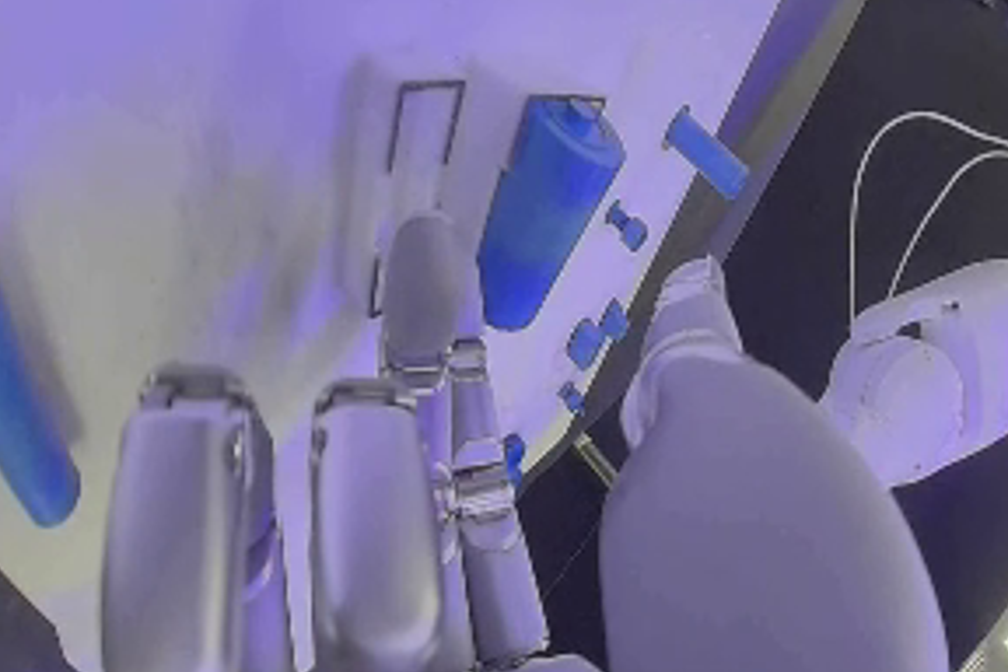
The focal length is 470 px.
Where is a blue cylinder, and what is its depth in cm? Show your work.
Position in the image: (540, 204)
Endpoints: (493, 194), (585, 227)
Apparent size = √((585 - 493)² + (227 - 194)²) = 98 px
Physical size ≈ 3.0 cm
Depth = focal length × physical size / apparent size = 470 × 3.0 / 98 = 14.4 cm
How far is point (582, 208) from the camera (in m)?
0.14
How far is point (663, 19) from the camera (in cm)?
17.3
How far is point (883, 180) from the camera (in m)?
0.57
